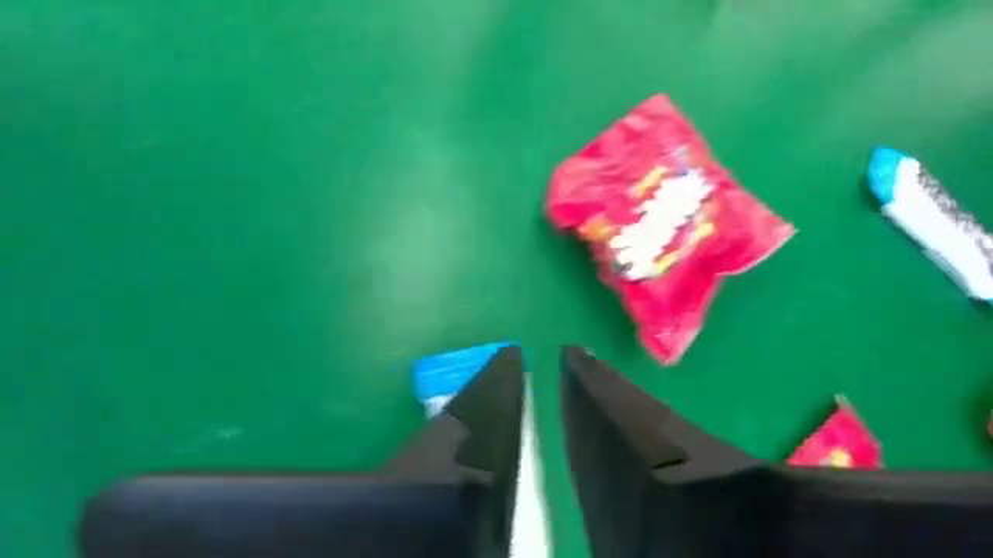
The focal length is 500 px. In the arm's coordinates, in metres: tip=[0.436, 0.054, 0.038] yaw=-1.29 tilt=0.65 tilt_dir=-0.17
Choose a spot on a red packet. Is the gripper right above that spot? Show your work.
Red packet: pixel (674, 227)
Going straight down, the gripper lands at: (487, 378)
Error right in the picture ≈ 0.060 m
Error up in the picture ≈ 0.050 m
Picture right, in the arm's axes = (cos(yaw), sin(yaw)) = (cos(-1.29), sin(-1.29)) = (0.277, -0.961)
Picture up, in the arm's axes = (-sin(yaw), cos(yaw)) = (0.961, 0.277)
Move = error right × picture right + error up × picture up = 0.060 × (0.277, -0.961) + 0.050 × (0.961, 0.277) = (0.065, -0.044) m
Target = tip + move = (0.436, 0.054) + (0.065, -0.044) = (0.501, 0.010) m
Length of the move = √(0.065² + (-0.044)²) = 0.078 m
Lined up (within 0.02 m)? 0.078 ≥ 0.02, so no
